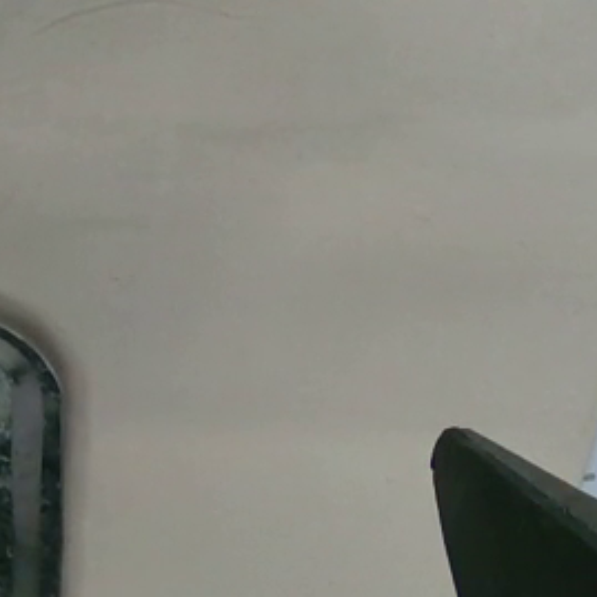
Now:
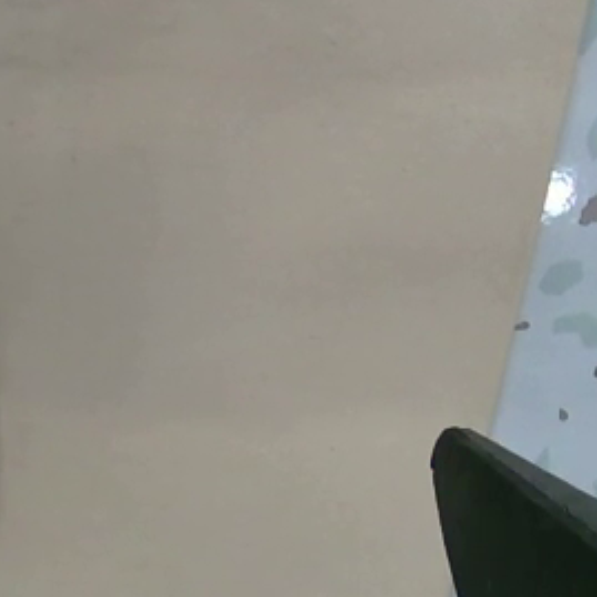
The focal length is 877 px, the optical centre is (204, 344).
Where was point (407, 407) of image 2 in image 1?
hidden
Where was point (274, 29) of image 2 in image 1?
[367, 206]
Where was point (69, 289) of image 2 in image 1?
[159, 426]
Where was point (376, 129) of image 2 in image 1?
[457, 297]
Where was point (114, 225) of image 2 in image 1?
[205, 371]
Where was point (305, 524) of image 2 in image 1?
out of view
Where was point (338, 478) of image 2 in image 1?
out of view
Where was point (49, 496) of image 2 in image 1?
out of view
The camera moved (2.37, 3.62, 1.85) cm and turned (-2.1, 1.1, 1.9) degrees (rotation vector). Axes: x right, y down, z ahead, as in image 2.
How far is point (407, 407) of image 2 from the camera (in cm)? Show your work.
In image 1: hidden, so can't triangulate
Depth ≈ 30.1 cm
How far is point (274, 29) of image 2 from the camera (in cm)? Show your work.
In image 1: (367, 206)
Lens distortion: small
With the camera's turn undone = (367, 206) rotated by (2.1, -1.1, -1.9) degrees = (345, 168)
Shift in y = 168 - 29 = 139 px
Pixels from centre = 168 - 344 = -176 px
Depth = (focal length · move down - pixels from centre · move ahead) / shift = (877 · 3.62 - (-176) · 1.85) / 139 = (3174.74 - (-325.6)) / 139 = 3500.34 / 139 = 25.2 cm
